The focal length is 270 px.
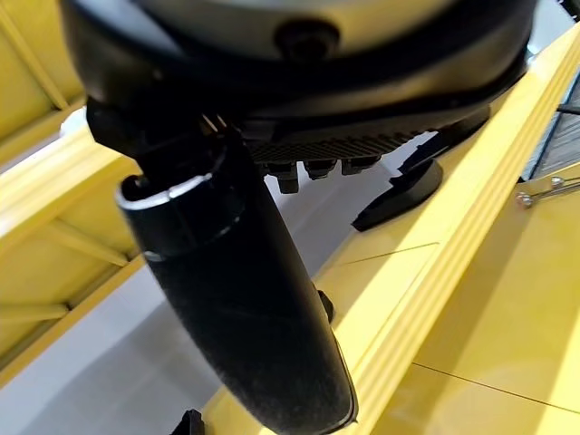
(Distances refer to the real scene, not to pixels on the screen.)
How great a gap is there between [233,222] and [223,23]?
1.41 inches

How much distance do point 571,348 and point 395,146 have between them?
0.68 metres

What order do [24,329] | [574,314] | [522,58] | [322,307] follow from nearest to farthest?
[522,58] → [322,307] → [24,329] → [574,314]

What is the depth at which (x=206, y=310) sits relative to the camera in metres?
0.06

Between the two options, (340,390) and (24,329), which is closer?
(340,390)

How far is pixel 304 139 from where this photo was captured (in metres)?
0.07

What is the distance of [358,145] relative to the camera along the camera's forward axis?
7.3 centimetres

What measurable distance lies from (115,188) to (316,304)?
33.5cm

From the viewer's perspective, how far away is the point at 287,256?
6.7 centimetres

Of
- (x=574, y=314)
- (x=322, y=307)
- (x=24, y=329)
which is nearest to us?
(x=322, y=307)

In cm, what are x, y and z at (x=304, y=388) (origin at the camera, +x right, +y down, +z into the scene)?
(0.4, 4.6, 7.7)

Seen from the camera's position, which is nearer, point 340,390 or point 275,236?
point 275,236

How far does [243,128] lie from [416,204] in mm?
556

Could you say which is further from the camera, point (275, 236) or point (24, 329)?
point (24, 329)

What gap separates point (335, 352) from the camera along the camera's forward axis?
8.4 cm

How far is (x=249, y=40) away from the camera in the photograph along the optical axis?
0.05m

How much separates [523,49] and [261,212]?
6.1 centimetres

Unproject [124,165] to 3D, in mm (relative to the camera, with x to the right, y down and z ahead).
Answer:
(-189, -71, 307)

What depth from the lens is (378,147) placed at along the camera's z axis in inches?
2.98

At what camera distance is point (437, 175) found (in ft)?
1.83

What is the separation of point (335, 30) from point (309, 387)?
85mm

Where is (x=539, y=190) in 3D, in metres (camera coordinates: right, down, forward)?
(0.796, -0.118, 0.866)

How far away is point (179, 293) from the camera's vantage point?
6.3 cm
